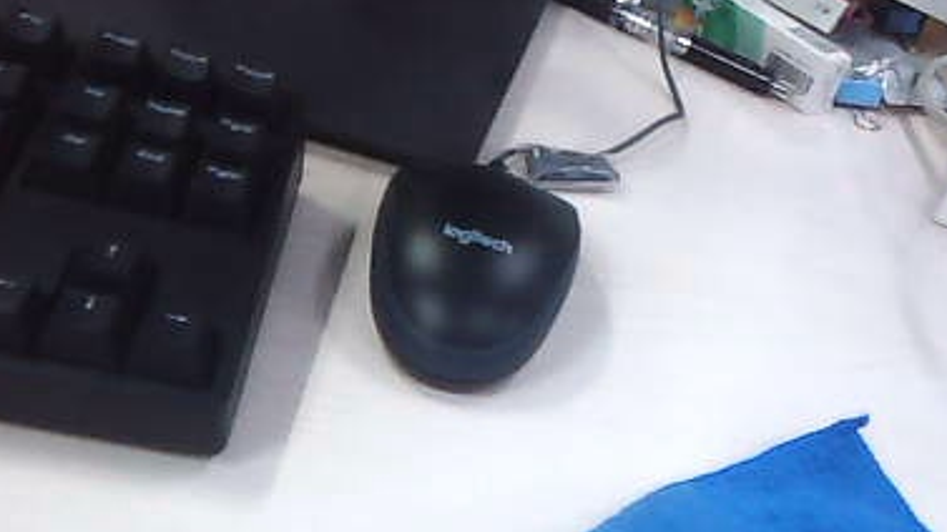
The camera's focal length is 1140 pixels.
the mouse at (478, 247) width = 60 mm.
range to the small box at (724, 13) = 561 mm.
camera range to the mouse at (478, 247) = 320 mm.
